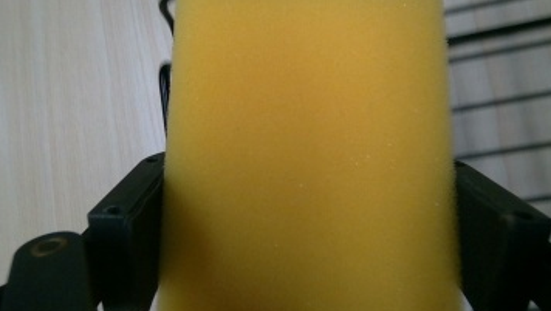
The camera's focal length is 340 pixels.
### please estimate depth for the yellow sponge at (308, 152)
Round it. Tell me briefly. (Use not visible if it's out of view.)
The range from the camera to the yellow sponge at (308, 152) is 7 centimeters.

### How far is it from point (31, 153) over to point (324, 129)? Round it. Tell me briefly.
The Euclidean distance from point (31, 153) to point (324, 129) measures 18 centimeters.

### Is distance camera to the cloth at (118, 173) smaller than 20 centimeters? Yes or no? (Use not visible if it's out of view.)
not visible

